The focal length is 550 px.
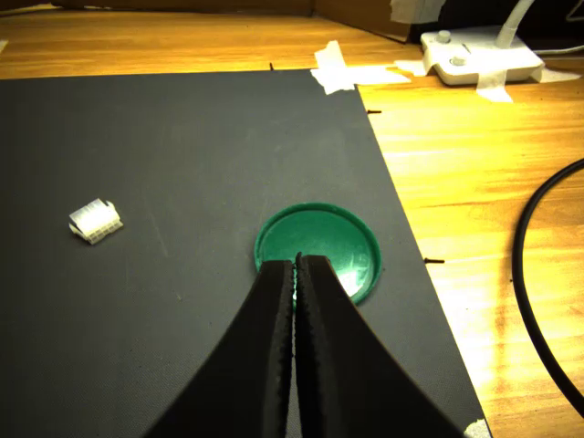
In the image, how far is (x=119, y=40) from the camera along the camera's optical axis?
0.51 metres

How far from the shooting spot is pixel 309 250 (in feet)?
1.08

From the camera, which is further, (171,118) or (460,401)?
(171,118)

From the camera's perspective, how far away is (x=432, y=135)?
41.8cm

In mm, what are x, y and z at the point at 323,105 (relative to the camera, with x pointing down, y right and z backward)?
(-90, 24, -437)

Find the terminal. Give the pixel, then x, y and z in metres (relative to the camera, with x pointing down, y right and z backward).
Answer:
[95,221], at (0.001, -0.119, -0.334)

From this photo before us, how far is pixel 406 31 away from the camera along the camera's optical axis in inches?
19.86

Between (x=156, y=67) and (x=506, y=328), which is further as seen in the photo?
(x=156, y=67)

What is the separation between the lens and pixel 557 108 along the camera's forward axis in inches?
17.58

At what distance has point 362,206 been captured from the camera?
0.36 meters

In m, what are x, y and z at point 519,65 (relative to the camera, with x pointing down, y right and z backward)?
(-0.129, 0.188, -0.466)

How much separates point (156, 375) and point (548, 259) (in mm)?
238

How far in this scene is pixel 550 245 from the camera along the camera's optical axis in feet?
1.14

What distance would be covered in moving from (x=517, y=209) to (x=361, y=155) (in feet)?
0.36

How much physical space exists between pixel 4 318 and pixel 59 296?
0.096 ft

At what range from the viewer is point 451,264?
0.33 meters

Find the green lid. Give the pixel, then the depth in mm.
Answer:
(318, 242), 335 mm

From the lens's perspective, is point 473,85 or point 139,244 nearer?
point 139,244

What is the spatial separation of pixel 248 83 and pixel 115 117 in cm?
10.8
